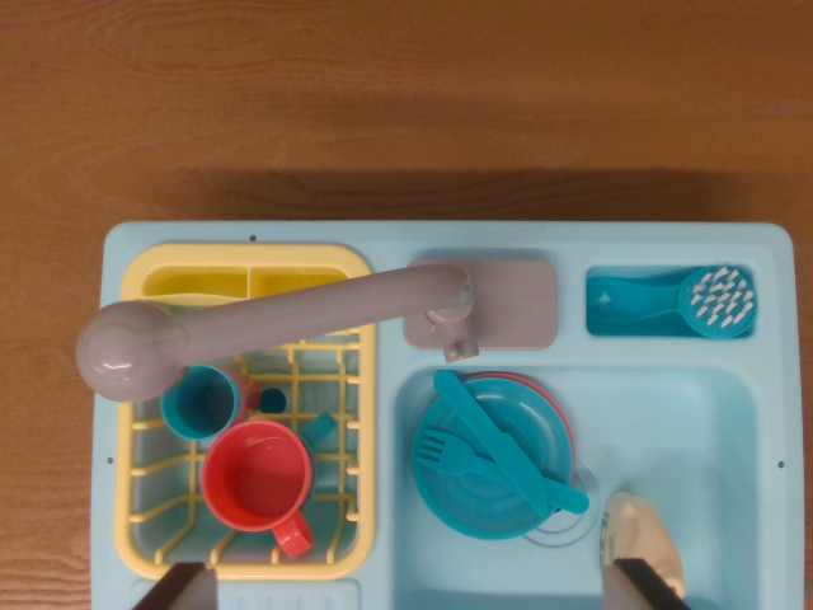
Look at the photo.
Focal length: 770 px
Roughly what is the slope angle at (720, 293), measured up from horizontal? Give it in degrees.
7
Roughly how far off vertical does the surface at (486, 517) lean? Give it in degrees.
73
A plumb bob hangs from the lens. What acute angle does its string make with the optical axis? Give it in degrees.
5
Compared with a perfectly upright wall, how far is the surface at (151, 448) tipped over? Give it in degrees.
13
